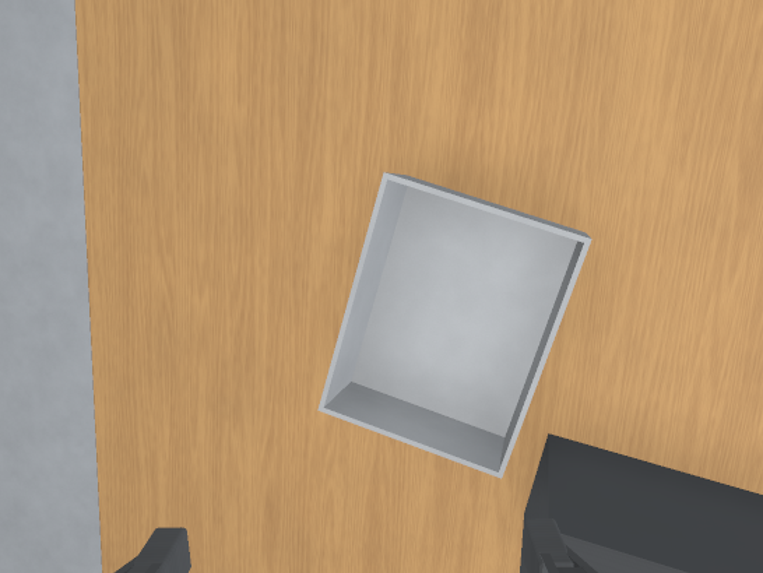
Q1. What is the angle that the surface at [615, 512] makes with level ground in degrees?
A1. 90 deg

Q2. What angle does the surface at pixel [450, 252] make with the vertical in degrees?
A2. 90 deg

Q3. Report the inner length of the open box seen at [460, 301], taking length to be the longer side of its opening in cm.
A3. 13.2 cm

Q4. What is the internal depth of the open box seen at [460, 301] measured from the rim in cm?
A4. 5.2 cm

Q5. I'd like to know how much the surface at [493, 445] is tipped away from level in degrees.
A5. 90 deg

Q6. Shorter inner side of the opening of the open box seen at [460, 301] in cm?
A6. 10.5 cm

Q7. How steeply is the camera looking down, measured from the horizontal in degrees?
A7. 73 deg

